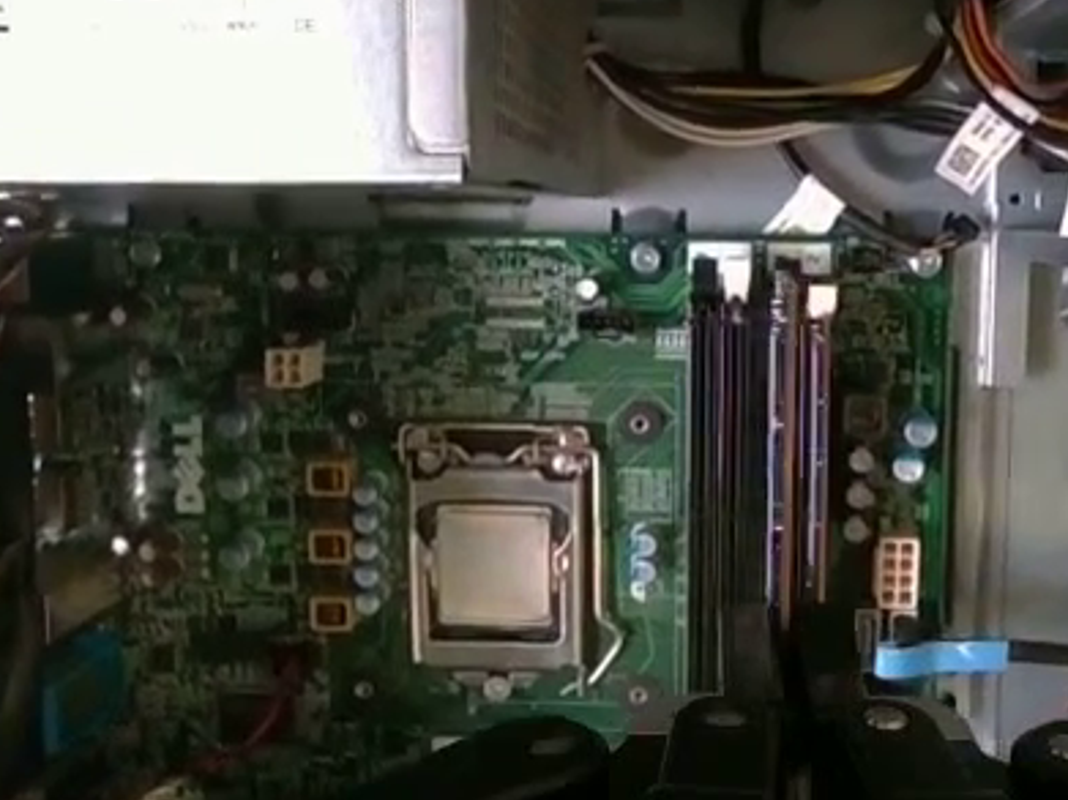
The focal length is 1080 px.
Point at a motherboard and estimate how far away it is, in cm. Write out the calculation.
Position in the image: (419, 487)
Opposite edges: (73, 520), (944, 510)
Apparent size = sqrt((944 - 73)**2 + (520 - 510)**2) = 871 px
Actual size ~ 23.5 cm
Depth = focal length * actual size / apparent size = 1080 * 23.5 / 871 = 29.1 cm
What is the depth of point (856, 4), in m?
0.283
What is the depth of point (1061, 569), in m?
0.304
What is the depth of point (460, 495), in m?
0.283
